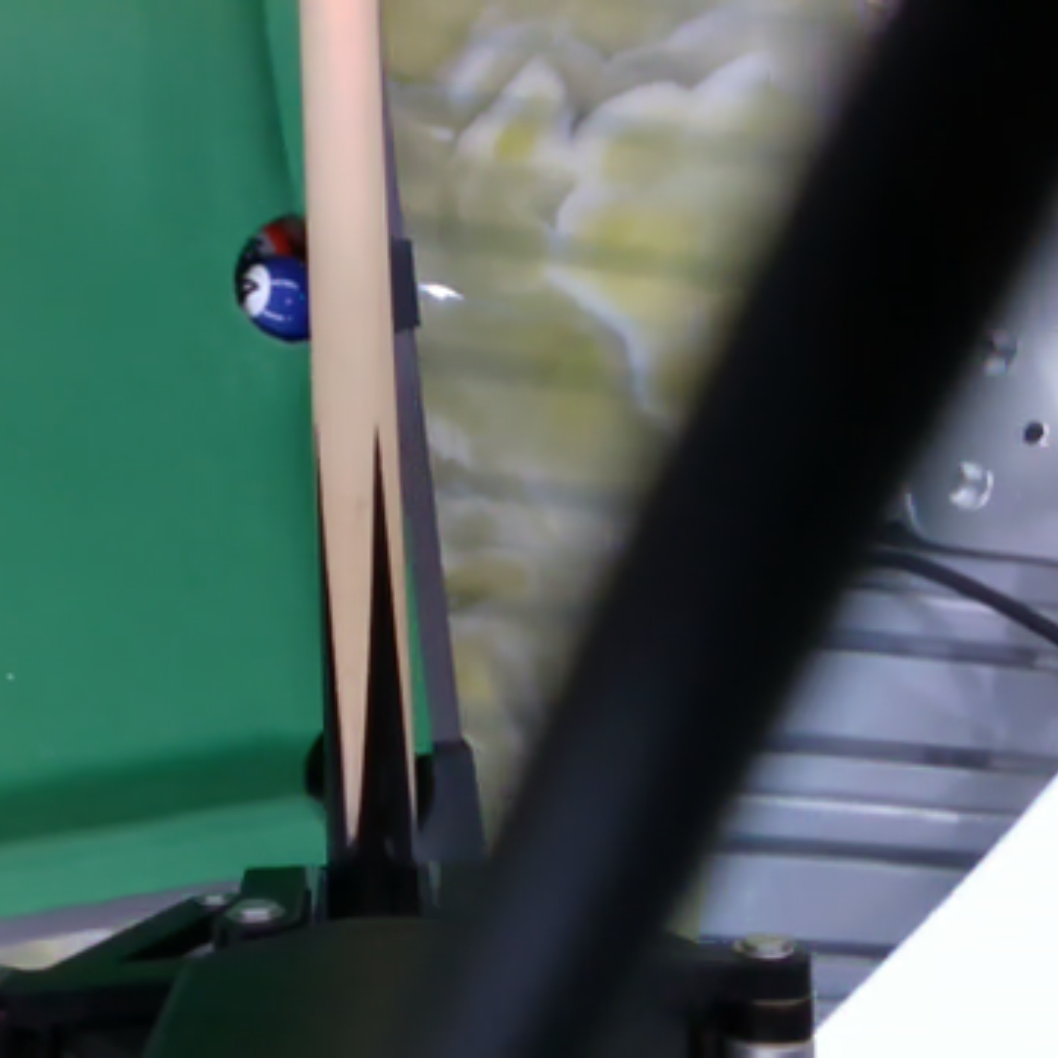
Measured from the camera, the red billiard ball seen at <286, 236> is 14.8 in away.
